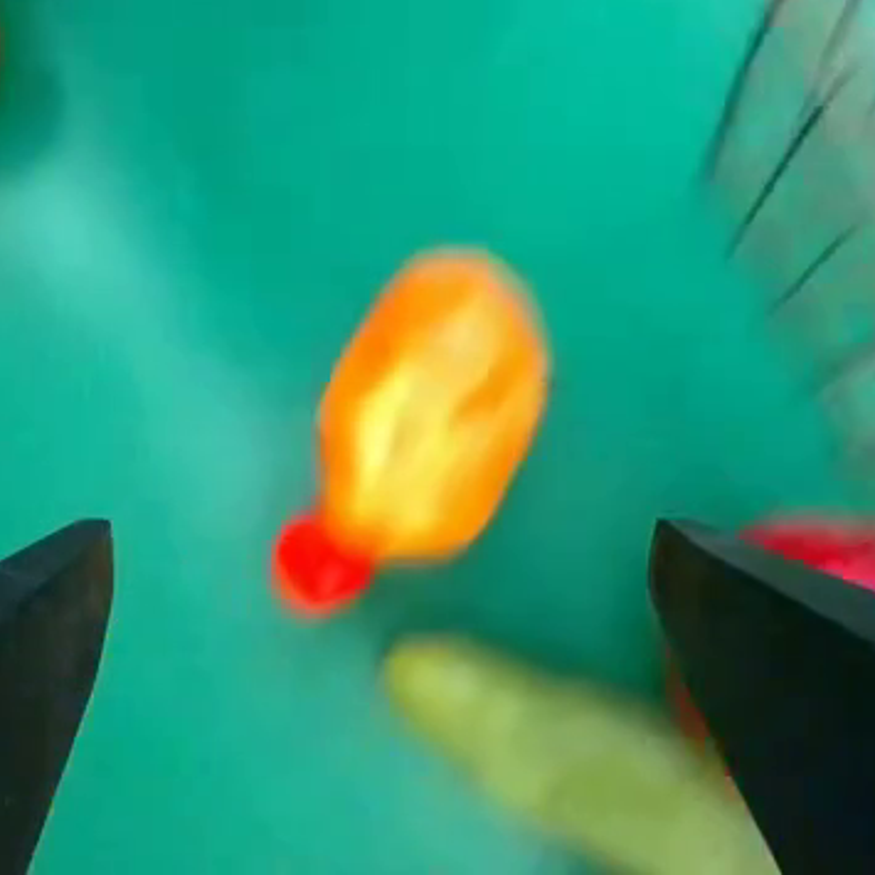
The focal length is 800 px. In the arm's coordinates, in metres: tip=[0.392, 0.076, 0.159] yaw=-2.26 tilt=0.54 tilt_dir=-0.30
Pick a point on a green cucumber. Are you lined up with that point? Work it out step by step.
Green cucumber: at (577, 752)
Where the gripper would land: (459, 550)
Offset right in the picture ≈ 0.031 m
Offset up in the picture ≈ -0.055 m
Picture right, in the arm's axes = (cos(yaw), sin(yaw)) = (cos(-2.26), sin(-2.26)) = (-0.636, -0.772)
Picture up, in the arm's axes = (-sin(yaw), cos(yaw)) = (0.772, -0.636)
Move = offset right × picture right + offset up × picture up = 0.031 × (-0.636, -0.772) + (-0.055) × (0.772, -0.636) = (-0.062, 0.011) m
Goal = tip + move = (0.392, 0.076) + (-0.062, 0.011) = (0.330, 0.087) m
Distance to move = √((-0.062)² + 0.011²) = 0.063 m
Lined up (within 0.02 m)? 0.063 ≥ 0.02, so no
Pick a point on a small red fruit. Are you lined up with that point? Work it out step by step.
Small red fruit: at (319, 563)
Where the gripper would land: (459, 550)
Offset right in the picture ≈ -0.044 m
Offset up in the picture ≈ -0.004 m
Picture right, in the arm's axes = (cos(yaw), sin(yaw)) = (cos(-2.26), sin(-2.26)) = (-0.636, -0.772)
Picture up, in the arm's axes = (-sin(yaw), cos(yaw)) = (0.772, -0.636)
Move = offset right × picture right + offset up × picture up = -0.044 × (-0.636, -0.772) + (-0.004) × (0.772, -0.636) = (0.025, 0.037) m
Goal = tip + move = (0.392, 0.076) + (0.025, 0.037) = (0.417, 0.113) m
Distance to move = √(0.025² + 0.037²) = 0.045 m
Lined up (within 0.02 m)? 0.045 ≥ 0.02, so no
